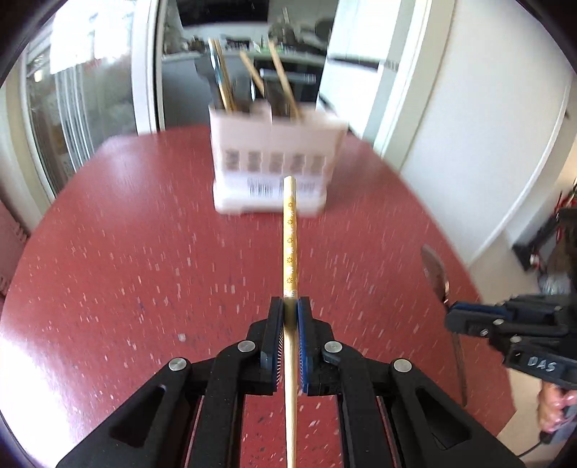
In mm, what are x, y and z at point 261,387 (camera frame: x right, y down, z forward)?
(-10, 48, 64)

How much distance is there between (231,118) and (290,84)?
1827 millimetres

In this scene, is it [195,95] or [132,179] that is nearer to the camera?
[132,179]

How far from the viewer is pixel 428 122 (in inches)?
17.81

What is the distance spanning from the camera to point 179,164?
37.1 centimetres

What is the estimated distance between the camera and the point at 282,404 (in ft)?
0.517

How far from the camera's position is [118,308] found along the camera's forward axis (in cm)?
18.3

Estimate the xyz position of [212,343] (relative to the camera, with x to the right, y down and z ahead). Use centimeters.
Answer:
(-7.3, 9.1, 18.5)

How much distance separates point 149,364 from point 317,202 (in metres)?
0.297

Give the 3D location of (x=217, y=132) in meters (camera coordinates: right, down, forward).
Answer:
(-0.086, -0.133, 0.225)

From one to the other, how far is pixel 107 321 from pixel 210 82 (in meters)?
0.320

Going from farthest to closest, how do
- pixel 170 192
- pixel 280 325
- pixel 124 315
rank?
pixel 170 192
pixel 124 315
pixel 280 325

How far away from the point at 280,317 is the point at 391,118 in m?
0.578

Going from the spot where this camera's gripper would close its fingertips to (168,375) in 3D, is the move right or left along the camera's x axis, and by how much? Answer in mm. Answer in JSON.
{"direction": "left", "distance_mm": 40}

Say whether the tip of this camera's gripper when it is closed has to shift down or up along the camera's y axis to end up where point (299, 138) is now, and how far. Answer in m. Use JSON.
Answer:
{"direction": "up", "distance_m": 0.161}

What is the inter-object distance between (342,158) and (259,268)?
1.166 ft

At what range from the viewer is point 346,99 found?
0.741 m

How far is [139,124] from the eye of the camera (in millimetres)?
464

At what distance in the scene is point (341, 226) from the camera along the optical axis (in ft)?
1.038

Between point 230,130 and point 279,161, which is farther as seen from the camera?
point 279,161

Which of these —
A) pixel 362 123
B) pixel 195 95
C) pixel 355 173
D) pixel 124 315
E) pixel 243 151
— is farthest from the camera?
pixel 195 95

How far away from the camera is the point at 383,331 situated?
8.54 inches

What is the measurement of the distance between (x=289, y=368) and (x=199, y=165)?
388mm

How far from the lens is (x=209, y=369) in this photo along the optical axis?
0.067 m

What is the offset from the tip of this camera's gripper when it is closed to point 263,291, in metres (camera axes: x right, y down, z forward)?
(-0.029, 0.012, 0.100)

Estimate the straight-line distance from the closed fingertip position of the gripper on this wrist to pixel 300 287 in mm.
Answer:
112
